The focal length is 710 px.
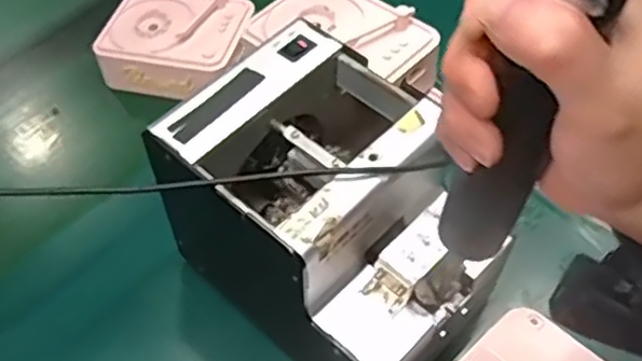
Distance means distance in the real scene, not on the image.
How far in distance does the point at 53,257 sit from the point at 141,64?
0.184 meters

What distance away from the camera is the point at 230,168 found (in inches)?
16.11

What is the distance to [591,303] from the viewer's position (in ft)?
1.019

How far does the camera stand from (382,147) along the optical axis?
0.381m

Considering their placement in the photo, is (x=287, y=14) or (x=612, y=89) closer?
(x=612, y=89)

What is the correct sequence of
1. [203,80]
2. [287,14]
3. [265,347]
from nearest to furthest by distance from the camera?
[265,347] < [287,14] < [203,80]

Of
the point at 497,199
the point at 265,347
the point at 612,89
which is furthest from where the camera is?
the point at 265,347

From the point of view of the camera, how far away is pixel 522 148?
0.313 metres

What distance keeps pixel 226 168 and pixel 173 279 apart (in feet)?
0.393

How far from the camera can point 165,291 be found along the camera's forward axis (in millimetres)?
484

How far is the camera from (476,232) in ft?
1.106

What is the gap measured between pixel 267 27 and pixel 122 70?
6.25 inches

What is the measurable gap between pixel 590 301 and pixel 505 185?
0.062 meters

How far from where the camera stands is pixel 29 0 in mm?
840

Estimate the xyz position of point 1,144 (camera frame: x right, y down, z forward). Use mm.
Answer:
(-307, -34, 672)

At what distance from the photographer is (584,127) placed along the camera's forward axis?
0.243 metres

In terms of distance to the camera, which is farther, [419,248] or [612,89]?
[419,248]

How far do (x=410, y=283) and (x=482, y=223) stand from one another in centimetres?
6.8

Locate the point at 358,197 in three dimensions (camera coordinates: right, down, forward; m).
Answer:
(0.019, 0.009, 0.366)

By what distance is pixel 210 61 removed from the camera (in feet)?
1.975

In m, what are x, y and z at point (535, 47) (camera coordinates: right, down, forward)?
(0.067, -0.041, 0.226)

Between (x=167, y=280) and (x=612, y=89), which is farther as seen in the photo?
(x=167, y=280)
